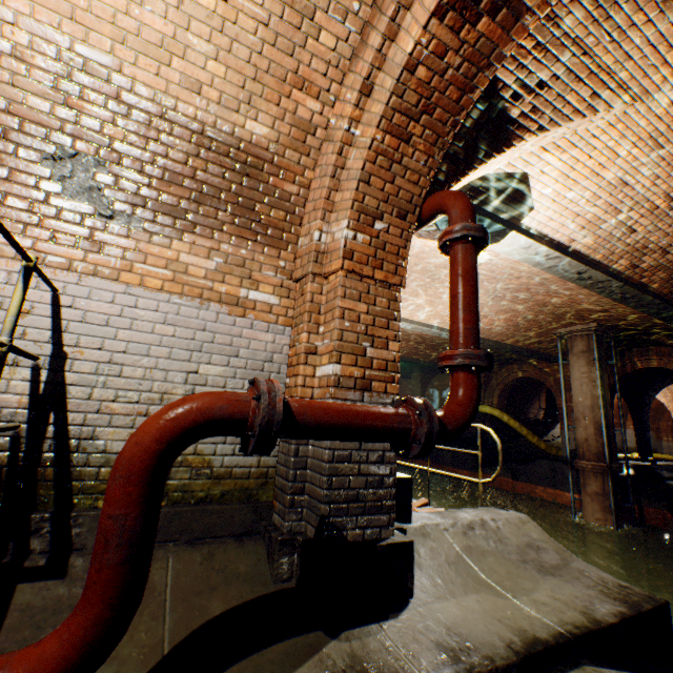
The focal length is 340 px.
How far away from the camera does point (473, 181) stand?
180 inches

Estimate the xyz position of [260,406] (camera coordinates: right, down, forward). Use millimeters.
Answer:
(-361, 331, 1593)

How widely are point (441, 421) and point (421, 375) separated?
67.8 feet

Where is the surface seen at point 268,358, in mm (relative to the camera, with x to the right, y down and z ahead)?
(-633, 201, 3139)

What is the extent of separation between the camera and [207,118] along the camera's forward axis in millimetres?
2865

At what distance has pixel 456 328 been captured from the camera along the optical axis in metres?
2.52

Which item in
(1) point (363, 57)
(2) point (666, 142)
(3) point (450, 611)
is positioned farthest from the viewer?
(2) point (666, 142)

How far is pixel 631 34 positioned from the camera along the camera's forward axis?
3.01 meters

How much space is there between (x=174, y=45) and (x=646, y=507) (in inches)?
611

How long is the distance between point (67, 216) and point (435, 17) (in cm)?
300

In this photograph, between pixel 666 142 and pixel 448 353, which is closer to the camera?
pixel 448 353

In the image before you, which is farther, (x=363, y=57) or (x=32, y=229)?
(x=363, y=57)

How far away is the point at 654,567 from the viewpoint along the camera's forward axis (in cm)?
1014

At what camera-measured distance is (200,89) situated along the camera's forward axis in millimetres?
2771

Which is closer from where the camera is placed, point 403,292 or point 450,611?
point 450,611

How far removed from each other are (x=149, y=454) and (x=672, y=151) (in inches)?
249

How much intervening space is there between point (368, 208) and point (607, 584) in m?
4.09

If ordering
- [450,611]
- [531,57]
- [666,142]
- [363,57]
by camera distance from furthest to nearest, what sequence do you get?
[666,142], [531,57], [363,57], [450,611]

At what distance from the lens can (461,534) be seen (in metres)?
3.42

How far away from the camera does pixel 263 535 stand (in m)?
2.69

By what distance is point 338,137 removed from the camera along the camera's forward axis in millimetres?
2977

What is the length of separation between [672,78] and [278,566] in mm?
5716

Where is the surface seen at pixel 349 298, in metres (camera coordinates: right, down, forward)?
(0.11, -0.33, 2.86)
